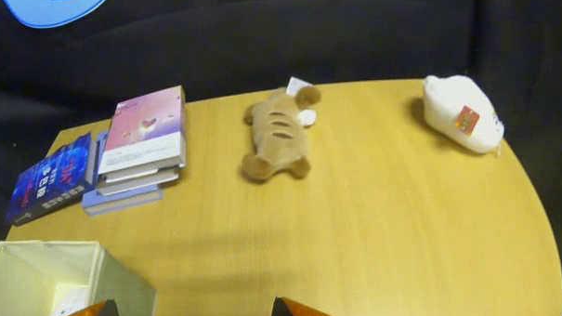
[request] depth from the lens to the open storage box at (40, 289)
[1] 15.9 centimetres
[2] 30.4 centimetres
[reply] 2
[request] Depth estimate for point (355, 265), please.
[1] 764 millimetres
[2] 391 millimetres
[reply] 2
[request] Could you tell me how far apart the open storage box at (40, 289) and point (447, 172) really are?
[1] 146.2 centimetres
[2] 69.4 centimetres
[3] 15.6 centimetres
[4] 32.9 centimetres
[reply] 2
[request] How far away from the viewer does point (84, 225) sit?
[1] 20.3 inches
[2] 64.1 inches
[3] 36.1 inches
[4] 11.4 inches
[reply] 1
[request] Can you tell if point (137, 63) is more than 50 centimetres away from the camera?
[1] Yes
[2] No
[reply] 1
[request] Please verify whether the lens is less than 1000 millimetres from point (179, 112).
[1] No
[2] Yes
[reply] 2
